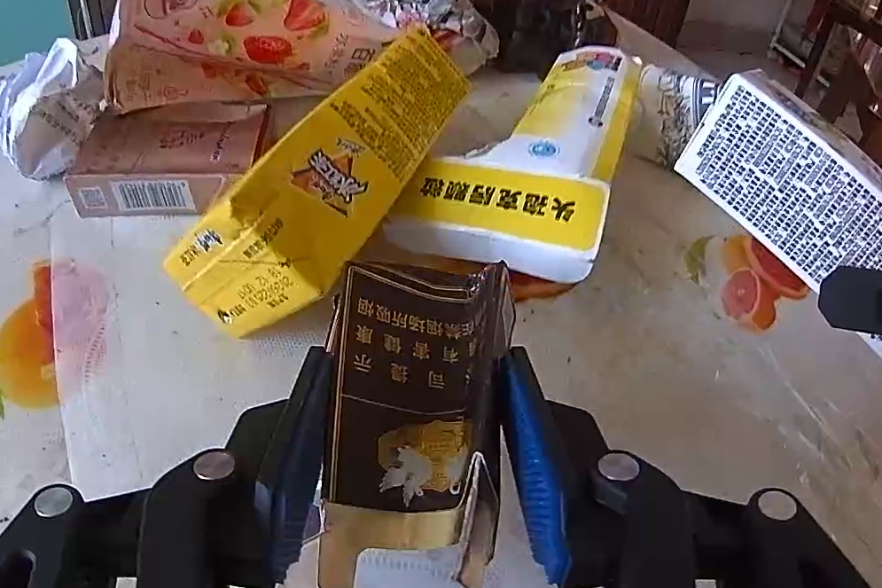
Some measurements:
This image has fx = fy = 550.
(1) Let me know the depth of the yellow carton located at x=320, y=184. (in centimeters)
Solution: 15.3 centimeters
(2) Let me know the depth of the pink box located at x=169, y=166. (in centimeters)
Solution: 20.3 centimeters
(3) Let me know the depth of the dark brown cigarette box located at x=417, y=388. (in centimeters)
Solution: 11.5 centimeters
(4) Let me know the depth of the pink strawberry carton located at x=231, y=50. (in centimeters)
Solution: 22.1 centimeters
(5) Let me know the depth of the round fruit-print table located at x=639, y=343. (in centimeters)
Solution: 18.9 centimeters
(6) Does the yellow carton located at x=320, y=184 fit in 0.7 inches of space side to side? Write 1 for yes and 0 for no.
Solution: 0
